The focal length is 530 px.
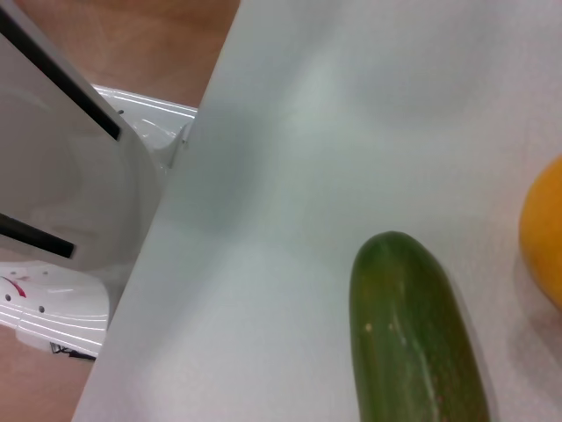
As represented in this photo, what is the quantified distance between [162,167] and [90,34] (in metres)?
0.558

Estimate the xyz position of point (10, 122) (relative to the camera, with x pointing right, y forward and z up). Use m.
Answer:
(-0.281, 0.547, 0.092)

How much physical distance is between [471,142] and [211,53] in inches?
41.11

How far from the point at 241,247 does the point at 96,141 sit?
50.7 centimetres

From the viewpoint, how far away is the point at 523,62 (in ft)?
0.832

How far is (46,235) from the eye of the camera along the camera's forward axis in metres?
0.610

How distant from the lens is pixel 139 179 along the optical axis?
0.800m

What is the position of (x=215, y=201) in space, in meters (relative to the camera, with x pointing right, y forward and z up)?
(-0.035, 0.262, 0.005)

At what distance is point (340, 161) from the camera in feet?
0.843

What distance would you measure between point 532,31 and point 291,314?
17.6 cm

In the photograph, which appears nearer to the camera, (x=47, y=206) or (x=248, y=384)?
(x=248, y=384)

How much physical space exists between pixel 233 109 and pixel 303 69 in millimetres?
41

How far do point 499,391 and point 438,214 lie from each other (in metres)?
0.078

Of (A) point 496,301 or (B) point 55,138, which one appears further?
(B) point 55,138

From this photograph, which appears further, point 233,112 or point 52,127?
point 52,127

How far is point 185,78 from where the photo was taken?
1198 mm

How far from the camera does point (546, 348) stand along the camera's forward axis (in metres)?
0.220

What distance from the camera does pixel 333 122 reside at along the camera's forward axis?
0.862 feet

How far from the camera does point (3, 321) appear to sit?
0.849 meters

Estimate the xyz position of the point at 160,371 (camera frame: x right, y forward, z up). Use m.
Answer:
(-0.057, 0.242, -0.072)

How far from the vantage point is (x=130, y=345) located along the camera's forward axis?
24.8cm
